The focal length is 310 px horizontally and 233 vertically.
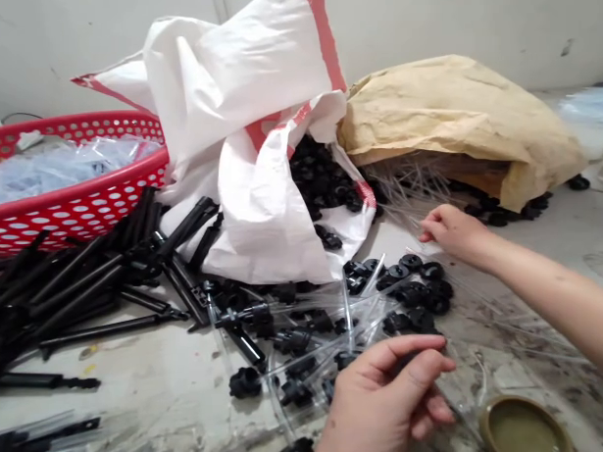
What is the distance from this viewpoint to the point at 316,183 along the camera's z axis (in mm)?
486

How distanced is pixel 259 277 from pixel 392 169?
325 millimetres

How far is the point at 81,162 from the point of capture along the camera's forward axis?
0.558 m

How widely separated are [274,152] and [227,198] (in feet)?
0.270

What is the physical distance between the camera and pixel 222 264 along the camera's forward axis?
0.378 meters

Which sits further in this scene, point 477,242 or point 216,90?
point 216,90

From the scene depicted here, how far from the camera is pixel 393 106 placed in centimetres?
44.3

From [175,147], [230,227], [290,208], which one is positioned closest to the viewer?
[290,208]

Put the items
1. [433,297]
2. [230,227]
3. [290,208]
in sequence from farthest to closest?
[433,297], [230,227], [290,208]

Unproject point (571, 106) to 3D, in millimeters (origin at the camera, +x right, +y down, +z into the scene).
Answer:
(855, -493, 855)

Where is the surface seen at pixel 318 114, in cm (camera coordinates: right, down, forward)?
(2.8, -24.8, 49.4)

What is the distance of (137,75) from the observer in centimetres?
41.0

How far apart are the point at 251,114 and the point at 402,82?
0.334 meters

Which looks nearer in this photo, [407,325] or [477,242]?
[477,242]

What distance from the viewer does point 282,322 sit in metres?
0.363

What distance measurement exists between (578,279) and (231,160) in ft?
1.198

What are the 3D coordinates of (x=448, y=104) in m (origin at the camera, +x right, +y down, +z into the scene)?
(0.251, -0.273, 0.479)

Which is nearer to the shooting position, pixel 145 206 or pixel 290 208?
pixel 290 208

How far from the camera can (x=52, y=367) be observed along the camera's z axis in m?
0.361

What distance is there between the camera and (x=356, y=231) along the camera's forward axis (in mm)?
434

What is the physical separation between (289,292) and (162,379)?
0.154 meters

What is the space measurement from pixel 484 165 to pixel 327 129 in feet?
1.007

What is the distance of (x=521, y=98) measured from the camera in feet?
1.664
